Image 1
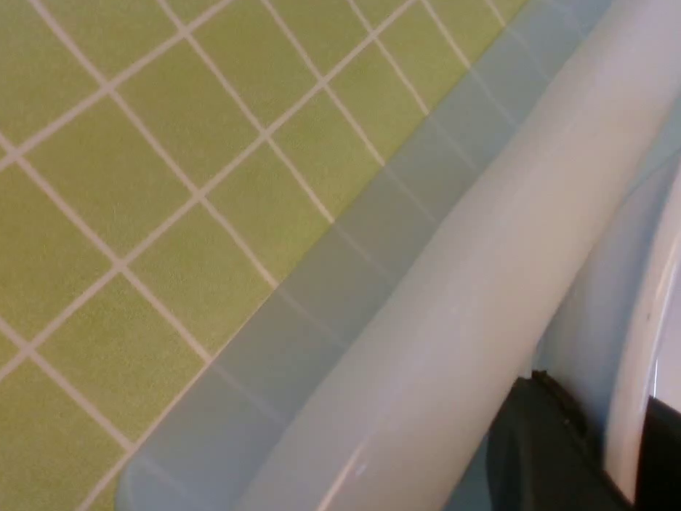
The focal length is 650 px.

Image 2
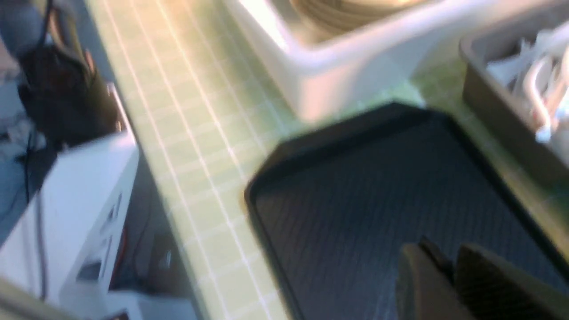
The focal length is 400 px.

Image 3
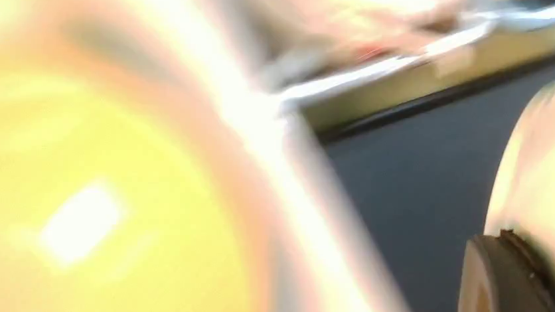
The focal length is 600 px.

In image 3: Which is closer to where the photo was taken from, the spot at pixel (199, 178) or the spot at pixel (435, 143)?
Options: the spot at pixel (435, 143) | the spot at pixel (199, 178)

the spot at pixel (199, 178)

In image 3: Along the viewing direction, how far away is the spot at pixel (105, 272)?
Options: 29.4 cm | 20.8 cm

29.4 cm

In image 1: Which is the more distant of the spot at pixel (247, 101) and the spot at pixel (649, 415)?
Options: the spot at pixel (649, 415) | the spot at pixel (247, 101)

the spot at pixel (247, 101)

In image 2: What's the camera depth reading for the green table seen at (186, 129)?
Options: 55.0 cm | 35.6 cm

55.0 cm

